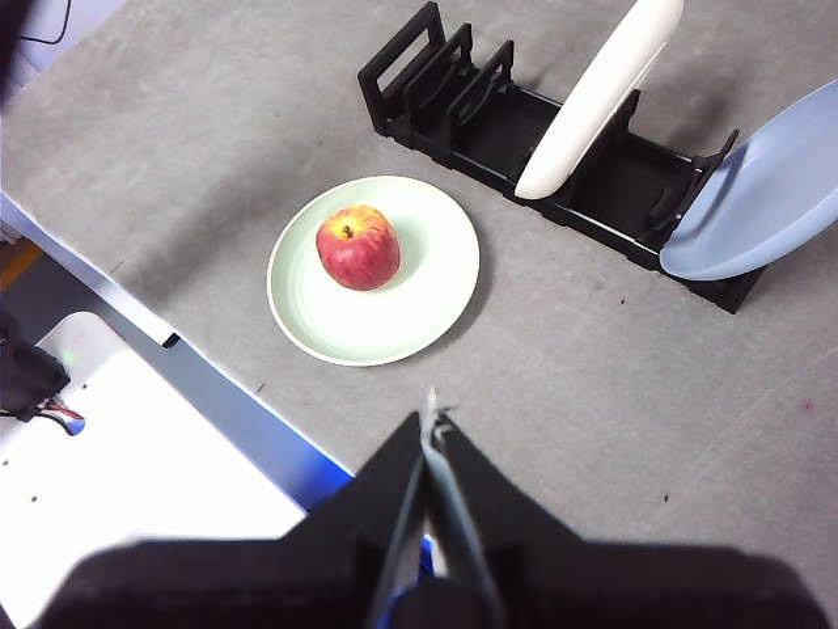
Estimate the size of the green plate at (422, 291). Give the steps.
Actual size ≈ 19.7 cm
Edge pixels: (267, 270), (477, 270)
Size in pixels = 477 - 267 = 210 px
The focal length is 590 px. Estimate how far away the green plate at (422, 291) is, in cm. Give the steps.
Depth = focal length × actual size / size in pixels = 590 × 19.7 / 210 = 55.3 cm
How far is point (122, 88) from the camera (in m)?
0.737
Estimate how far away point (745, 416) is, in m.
0.462
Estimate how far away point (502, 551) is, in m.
0.070
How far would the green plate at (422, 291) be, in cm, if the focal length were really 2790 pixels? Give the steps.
Depth = focal length × actual size / size in pixels = 2790 × 19.7 / 210 = 261.7 cm
